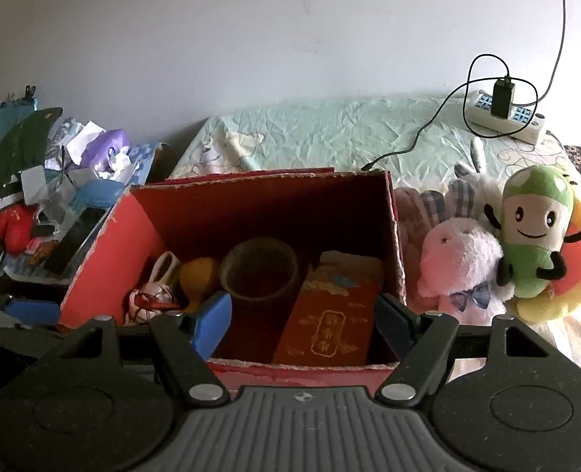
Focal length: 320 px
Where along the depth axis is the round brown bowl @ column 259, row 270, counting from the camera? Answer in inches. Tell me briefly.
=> Roughly 15.3 in.
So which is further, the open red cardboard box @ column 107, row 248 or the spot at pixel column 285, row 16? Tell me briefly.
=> The spot at pixel column 285, row 16 is deeper.
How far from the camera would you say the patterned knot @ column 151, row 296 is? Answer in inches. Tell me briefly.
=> Estimated at 13.5 in.
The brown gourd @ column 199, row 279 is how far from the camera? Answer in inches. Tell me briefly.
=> About 13.6 in from the camera.
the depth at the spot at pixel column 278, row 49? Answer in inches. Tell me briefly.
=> Maybe 24.5 in.
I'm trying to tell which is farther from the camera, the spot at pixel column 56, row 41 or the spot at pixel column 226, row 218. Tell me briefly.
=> The spot at pixel column 56, row 41, by depth.
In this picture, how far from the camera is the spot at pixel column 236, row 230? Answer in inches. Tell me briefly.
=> It's about 15.0 in away.
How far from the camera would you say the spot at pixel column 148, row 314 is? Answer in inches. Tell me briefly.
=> 13.0 in, roughly.
